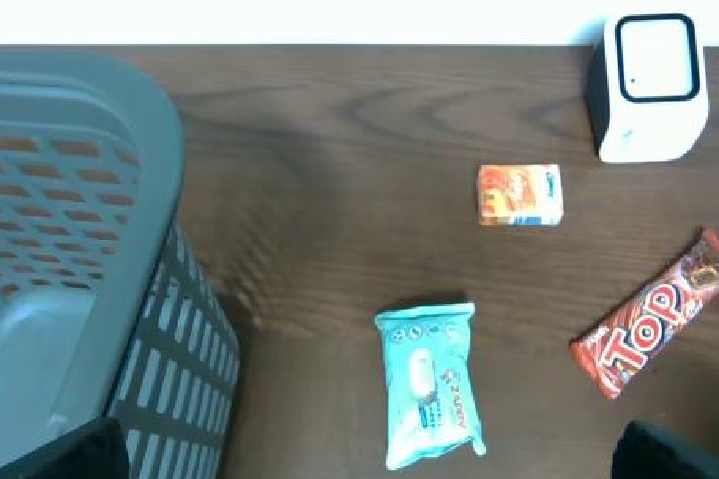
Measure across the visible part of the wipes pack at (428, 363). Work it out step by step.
Physical span ≈ 11.9 cm
Endpoints: (424, 306), (435, 455)
Apparent span = √((435 − 424)² + (455 − 306)²) = 149 px
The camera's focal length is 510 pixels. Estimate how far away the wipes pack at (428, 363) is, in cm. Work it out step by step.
Depth = focal length × physical span ÷ apparent span = 510 × 11.9 ÷ 149 = 40.7 cm
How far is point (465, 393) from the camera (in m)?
0.398
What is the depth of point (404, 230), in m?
0.497
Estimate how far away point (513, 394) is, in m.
0.430
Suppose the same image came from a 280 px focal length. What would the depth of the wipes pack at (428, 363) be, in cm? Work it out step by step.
Depth = focal length × physical span ÷ apparent span = 280 × 11.9 ÷ 149 = 22.4 cm
